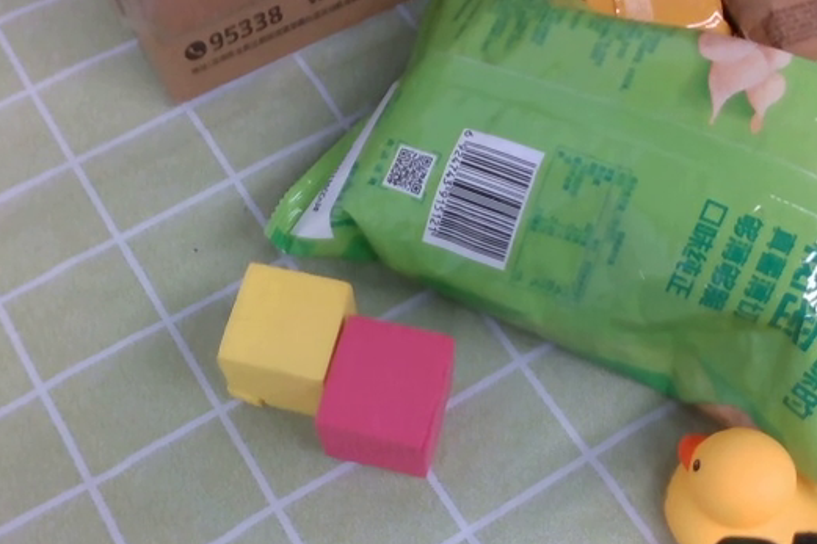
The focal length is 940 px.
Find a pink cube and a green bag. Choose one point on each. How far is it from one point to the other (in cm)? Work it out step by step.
Pink cube: pixel (378, 417), depth ≈ 29.3 cm
Green bag: pixel (675, 201), depth ≈ 28.8 cm
Gap across the image ≈ 11.1 cm
Depth gap = 29.3 − 28.8 = 0.5 cm
Distance = √(gap across the image² + depth gap²) = √(11.1² + 0.5²) = 11.1 cm
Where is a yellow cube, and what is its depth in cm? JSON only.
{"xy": [289, 314], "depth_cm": 30.8}
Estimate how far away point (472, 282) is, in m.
0.318
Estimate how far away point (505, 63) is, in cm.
31.0
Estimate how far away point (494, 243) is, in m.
0.308
